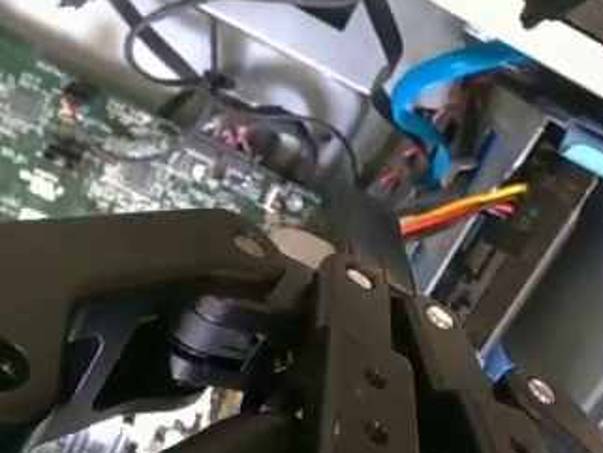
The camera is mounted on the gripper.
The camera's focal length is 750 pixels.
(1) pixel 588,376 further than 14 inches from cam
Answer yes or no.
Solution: no
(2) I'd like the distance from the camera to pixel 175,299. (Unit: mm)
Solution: 101 millimeters
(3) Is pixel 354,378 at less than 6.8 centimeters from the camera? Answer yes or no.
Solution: no
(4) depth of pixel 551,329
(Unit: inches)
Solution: 11.1 inches
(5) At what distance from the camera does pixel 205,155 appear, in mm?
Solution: 348 millimeters
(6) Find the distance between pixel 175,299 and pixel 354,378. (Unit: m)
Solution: 0.028 meters
